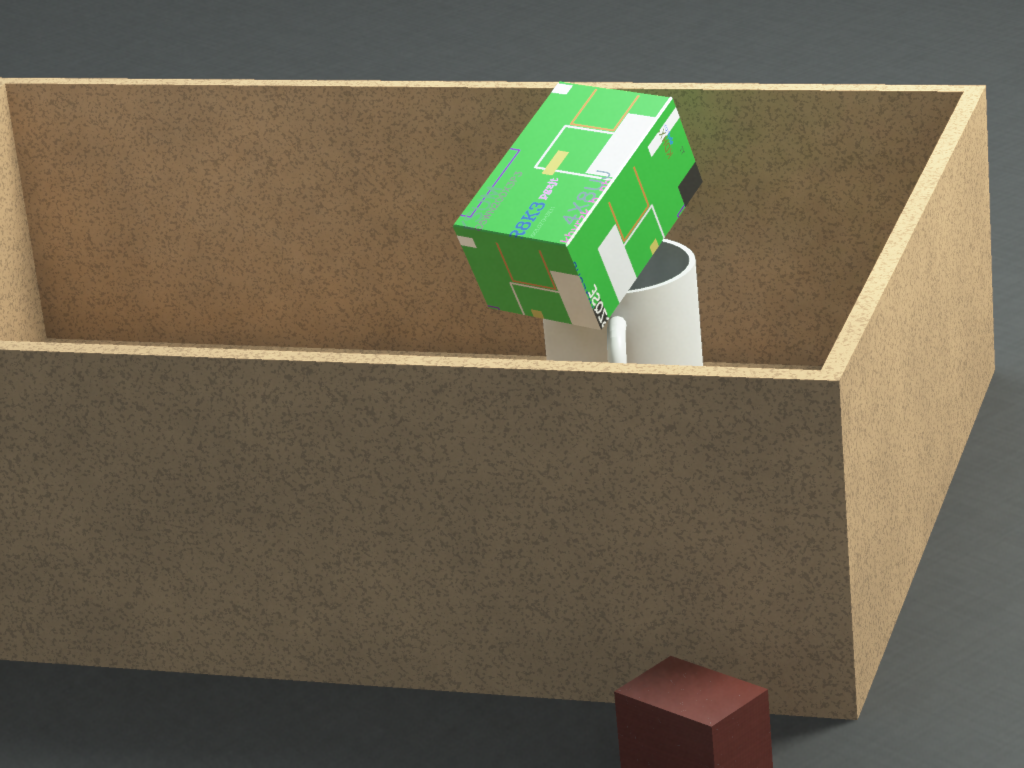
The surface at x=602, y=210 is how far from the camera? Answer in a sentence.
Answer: The depth of the surface at x=602, y=210 is 1.63 m.
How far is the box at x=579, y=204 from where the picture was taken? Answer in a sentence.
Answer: The box at x=579, y=204 has a depth from the camera of 1.63 m.
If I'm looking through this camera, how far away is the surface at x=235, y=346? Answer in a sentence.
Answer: The scene depth at the surface at x=235, y=346 is 1.90 m.
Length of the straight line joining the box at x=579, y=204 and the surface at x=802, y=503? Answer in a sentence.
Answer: The distance separating the box at x=579, y=204 and the surface at x=802, y=503 is roughly 0.30 m.
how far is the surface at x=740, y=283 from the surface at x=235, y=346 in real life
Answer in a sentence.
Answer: distance from the surface at x=235, y=346 to the surface at x=740, y=283 is roughly 0.32 m
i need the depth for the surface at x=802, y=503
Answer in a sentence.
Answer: From the viewpoint of this photo, the surface at x=802, y=503 is 1.39 m away.
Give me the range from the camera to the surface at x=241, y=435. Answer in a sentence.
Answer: From where the picture was taken, the surface at x=241, y=435 is about 1.46 m away.
